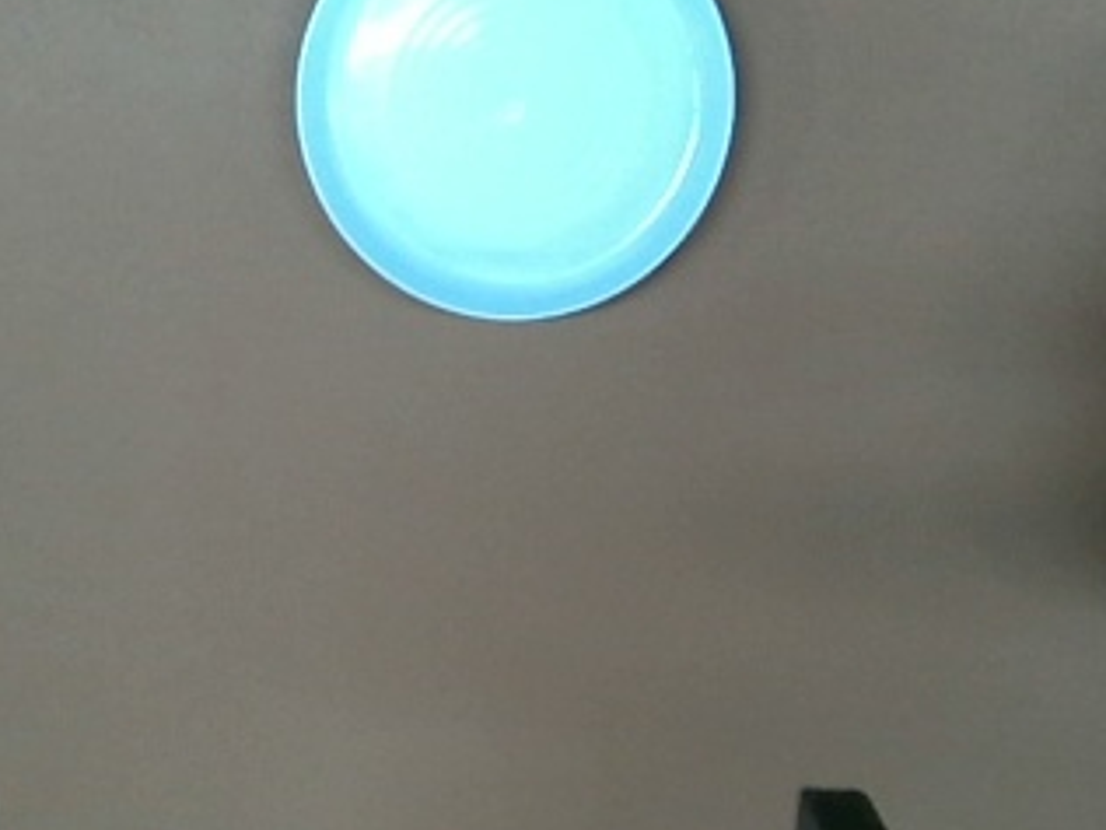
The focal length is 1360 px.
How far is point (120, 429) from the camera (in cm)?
63.3
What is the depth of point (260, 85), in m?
0.600
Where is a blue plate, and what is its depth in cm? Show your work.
Location: (512, 64)
Edges: (299, 96), (733, 96)
Size in pixels = 733 − 299 = 434 px
Physical size ≈ 18.4 cm
Depth = focal length × physical size / size in pixels = 1360 × 18.4 / 434 = 57.7 cm
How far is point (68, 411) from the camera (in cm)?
63.4
